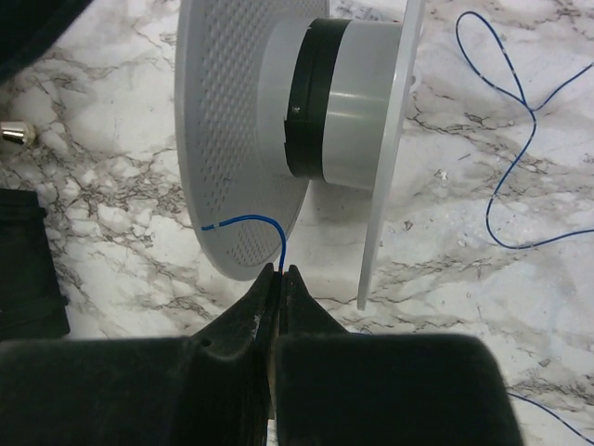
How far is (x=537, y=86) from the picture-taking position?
25.9cm

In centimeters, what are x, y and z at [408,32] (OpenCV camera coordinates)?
(2.9, -5.2, 9.7)

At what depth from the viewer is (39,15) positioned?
0.223 ft

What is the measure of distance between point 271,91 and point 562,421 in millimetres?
301

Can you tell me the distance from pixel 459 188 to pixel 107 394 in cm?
28.2

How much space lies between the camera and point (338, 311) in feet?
0.970

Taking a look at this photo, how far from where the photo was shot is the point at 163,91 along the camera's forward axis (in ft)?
1.079

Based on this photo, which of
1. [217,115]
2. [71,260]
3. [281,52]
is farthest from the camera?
[71,260]

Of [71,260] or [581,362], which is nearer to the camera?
[581,362]

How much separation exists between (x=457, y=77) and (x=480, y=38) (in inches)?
1.26

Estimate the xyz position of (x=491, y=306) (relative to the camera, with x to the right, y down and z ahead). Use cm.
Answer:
(14.3, 6.0, 26.9)

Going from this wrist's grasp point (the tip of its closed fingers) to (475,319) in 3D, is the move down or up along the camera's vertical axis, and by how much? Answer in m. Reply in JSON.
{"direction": "down", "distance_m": 0.051}

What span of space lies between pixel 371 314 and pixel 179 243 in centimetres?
17.9

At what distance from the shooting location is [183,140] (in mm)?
121

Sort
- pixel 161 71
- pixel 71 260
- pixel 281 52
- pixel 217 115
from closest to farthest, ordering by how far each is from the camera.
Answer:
pixel 217 115 < pixel 281 52 < pixel 161 71 < pixel 71 260

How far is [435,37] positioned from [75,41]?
1.093 ft

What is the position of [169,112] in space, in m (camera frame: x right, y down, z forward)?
(-0.118, -0.102, 0.328)

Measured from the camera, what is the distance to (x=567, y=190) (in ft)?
0.840

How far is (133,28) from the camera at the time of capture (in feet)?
1.100

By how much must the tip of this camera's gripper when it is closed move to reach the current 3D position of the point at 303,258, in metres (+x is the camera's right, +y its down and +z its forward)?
(0.009, 0.008, 0.152)

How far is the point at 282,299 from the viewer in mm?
103

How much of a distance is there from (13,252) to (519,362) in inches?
16.84

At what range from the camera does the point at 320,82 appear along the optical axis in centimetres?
15.3

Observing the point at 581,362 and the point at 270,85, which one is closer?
the point at 270,85

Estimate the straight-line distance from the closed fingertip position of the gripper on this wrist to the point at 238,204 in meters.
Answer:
0.040

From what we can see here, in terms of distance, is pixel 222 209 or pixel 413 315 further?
pixel 413 315

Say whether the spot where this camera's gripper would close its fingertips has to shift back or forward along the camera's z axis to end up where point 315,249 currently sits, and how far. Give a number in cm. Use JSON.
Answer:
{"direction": "forward", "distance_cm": 15.0}
